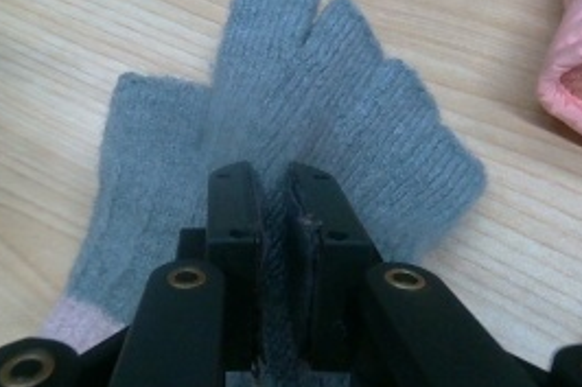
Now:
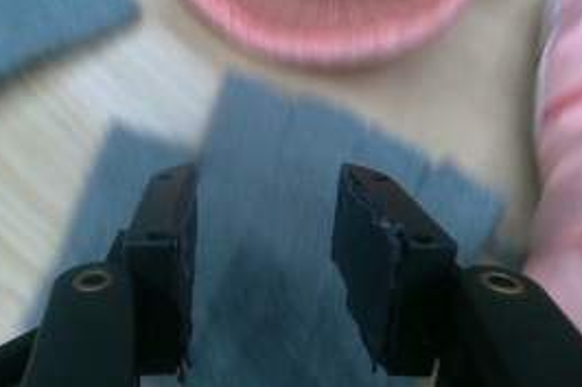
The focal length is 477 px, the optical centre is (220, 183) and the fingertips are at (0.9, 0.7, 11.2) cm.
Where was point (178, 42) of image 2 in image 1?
[568, 175]
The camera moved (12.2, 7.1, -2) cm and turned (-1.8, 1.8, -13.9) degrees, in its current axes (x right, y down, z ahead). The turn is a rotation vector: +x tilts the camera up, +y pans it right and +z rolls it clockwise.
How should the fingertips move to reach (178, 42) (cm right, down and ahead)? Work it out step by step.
Match in image 1: (568, 175)
Lens distortion: small
With the camera's turn undone = (568, 175) rotated by (1.8, -1.8, 13.9) degrees = (539, 241)
Shift in x = 539 - 178 = 361 px
Pixels from centre = 539 - 220 = 319 px
Depth = (focal length · move right - pixels from centre · move ahead) / shift = (477 · 12.2 - 319 · (-2)) / 361 = (5819.4 - (-638)) / 361 = 6457.4 / 361 = 17.9 cm
Right of the camera = (x - centre x) · depth / focal length = (178 - 220) · 17.9 / 477 = -1.6 cm
Down from the camera = (y - centre y) · depth / focal length = (42 - 183) · 17.9 / 477 = -5.3 cm
From the fingertips = (right, down, depth) - fingertips = (-1.6, -5.3, 17.9) - (0.9, 0.7, 11.2) = (-2.5, -6.0, 6.7) cm
Is that point where the fingertips would close? no
